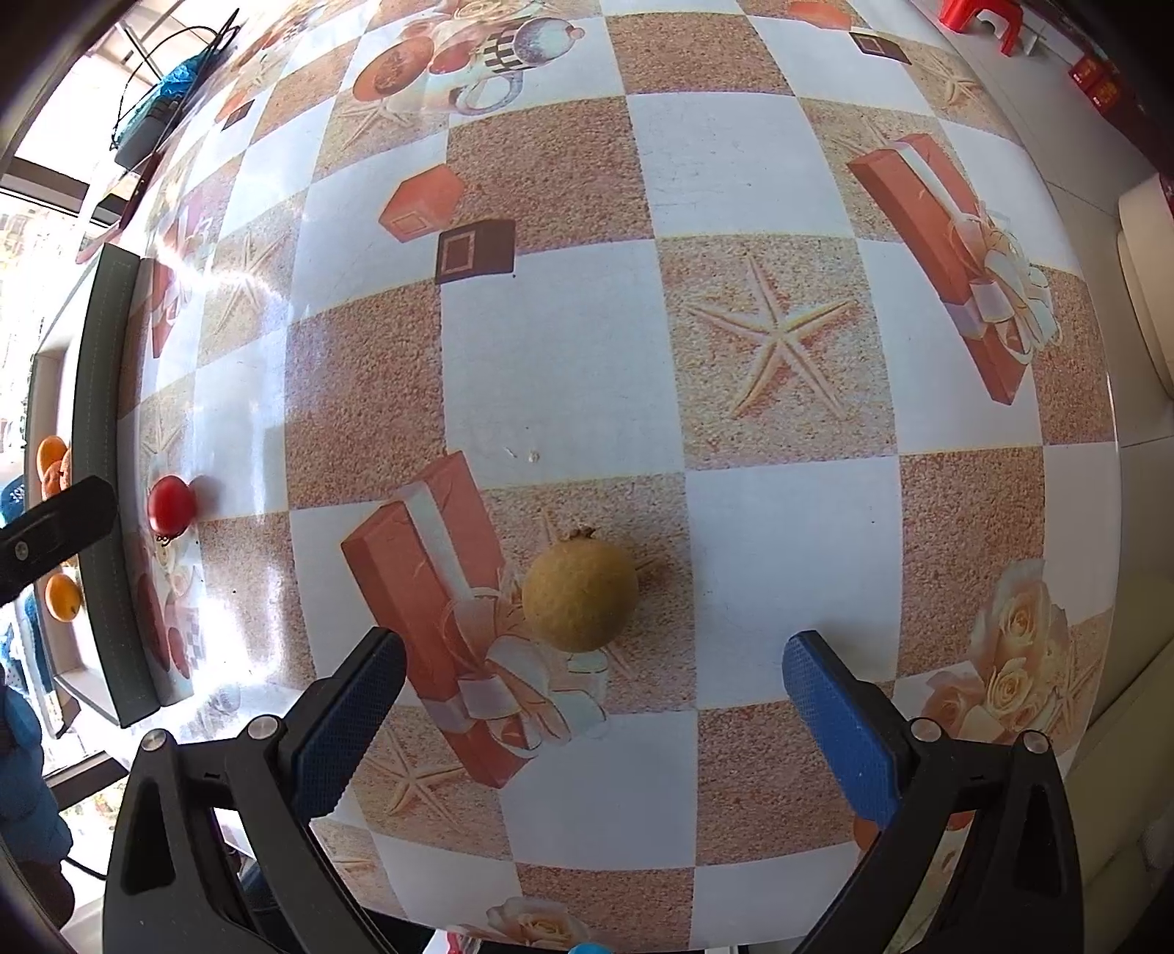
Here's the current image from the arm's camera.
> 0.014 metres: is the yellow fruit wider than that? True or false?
true
